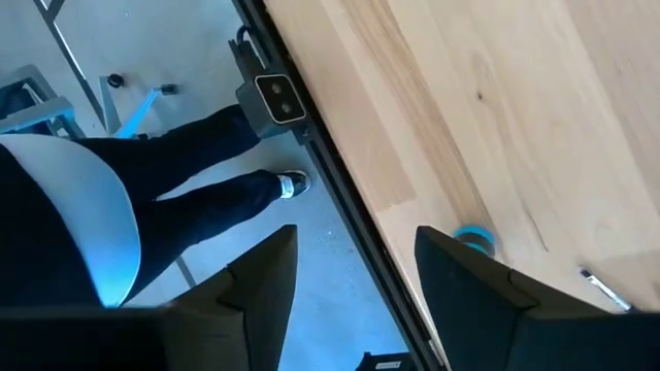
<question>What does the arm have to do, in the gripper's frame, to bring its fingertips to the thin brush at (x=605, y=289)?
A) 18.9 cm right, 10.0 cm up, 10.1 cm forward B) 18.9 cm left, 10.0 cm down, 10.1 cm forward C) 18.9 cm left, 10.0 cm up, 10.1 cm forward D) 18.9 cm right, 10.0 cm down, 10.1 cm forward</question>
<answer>D) 18.9 cm right, 10.0 cm down, 10.1 cm forward</answer>
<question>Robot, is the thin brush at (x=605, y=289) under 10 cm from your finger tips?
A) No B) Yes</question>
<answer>A) No</answer>
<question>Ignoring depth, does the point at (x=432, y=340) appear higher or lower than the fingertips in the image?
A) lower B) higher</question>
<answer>A) lower</answer>
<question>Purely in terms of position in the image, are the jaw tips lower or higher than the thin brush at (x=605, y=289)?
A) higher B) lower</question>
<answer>A) higher</answer>
